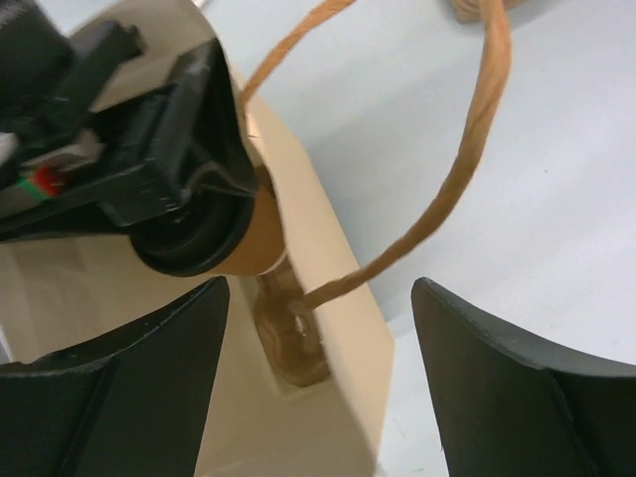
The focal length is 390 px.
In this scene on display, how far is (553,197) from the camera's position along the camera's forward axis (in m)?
0.436

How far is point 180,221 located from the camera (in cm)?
21.6

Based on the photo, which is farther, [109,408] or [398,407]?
[398,407]

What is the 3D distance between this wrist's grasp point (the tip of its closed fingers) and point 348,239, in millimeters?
284

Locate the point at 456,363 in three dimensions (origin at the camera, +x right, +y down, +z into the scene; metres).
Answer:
(0.035, 0.032, 0.102)

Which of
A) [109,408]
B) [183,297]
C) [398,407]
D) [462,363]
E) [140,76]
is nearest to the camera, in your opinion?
[109,408]

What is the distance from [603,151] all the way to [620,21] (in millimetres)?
155

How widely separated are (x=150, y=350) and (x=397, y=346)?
1.228 ft

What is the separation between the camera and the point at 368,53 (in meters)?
0.444

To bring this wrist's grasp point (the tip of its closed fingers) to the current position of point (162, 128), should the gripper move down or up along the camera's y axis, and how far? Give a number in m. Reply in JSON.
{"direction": "up", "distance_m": 0.048}

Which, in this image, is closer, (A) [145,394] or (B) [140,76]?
(A) [145,394]

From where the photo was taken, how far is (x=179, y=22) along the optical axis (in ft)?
0.503

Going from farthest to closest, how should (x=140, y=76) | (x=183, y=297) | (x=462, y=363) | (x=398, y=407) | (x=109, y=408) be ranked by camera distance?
(x=398, y=407) → (x=140, y=76) → (x=183, y=297) → (x=462, y=363) → (x=109, y=408)

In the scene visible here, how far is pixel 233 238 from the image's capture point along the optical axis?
0.746 feet

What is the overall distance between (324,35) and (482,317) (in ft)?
1.415

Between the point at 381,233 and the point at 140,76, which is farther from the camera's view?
the point at 381,233

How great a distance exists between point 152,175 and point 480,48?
18.11 inches

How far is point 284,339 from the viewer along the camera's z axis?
41.1 cm

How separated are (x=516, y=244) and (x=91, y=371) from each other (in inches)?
17.69

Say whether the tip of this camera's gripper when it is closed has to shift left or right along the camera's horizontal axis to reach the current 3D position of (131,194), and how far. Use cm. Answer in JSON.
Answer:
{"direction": "left", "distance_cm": 5.1}

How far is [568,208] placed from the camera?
0.436m

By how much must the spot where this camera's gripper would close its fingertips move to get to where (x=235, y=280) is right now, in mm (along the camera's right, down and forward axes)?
(-90, 25, 256)

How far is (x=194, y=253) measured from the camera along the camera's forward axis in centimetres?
22.3

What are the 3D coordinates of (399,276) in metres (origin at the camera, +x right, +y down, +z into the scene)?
(0.086, 0.039, 0.430)

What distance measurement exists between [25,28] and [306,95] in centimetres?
35.3

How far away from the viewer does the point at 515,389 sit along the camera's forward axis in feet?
0.232

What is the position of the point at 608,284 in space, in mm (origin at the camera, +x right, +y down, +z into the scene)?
(321, 49, 431)
